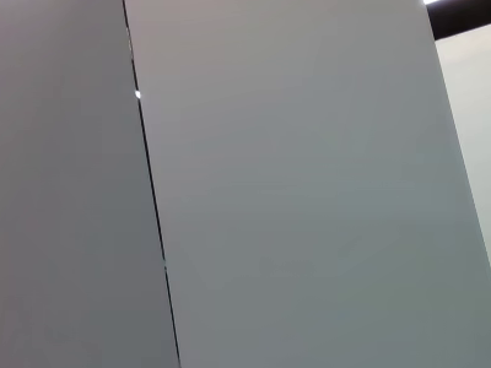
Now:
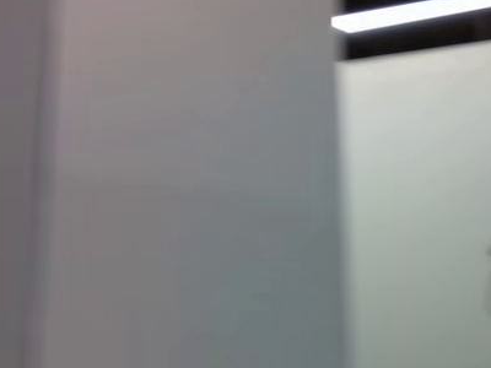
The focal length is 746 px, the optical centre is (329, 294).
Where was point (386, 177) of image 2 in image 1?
[467, 166]
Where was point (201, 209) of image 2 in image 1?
[331, 235]
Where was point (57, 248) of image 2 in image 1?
[193, 299]
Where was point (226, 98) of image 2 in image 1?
[339, 115]
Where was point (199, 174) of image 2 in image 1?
[323, 199]
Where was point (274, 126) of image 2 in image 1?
[393, 136]
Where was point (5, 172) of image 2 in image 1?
[131, 228]
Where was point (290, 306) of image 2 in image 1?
[439, 325]
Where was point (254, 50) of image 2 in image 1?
[360, 59]
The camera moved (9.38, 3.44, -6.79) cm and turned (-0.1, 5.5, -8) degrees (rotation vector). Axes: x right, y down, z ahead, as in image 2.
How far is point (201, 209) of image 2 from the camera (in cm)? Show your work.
Same point in image 1: (331, 235)
Lens distortion: small
With the camera's turn undone = (331, 235) rotated by (0.1, -5.5, 8) degrees = (268, 229)
Parallax in x = 268 − 201 = 67 px
Pixels from centre = 268 − 329 = -61 px
Depth = (focal length × move right − pixels from centre × move ahead) / parallax = (746 × 9.38 − (-61) × (-6.79)) / 67 = (6997.48 − 414.19) / 67 = 6583.29 / 67 = 98.3 cm
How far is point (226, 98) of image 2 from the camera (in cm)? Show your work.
Same point in image 1: (339, 115)
Lens distortion: small
With the camera's turn undone = (339, 115) rotated by (0.1, -5.5, 8) degrees = (292, 111)
Parallax in x = 292 − 226 = 66 px
Pixels from centre = 292 − 329 = -37 px
Depth = (focal length × move right − pixels from centre × move ahead) / parallax = (746 × 9.38 − (-37) × (-6.79)) / 66 = (6997.48 − 251.23) / 66 = 6746.25 / 66 = 102.2 cm
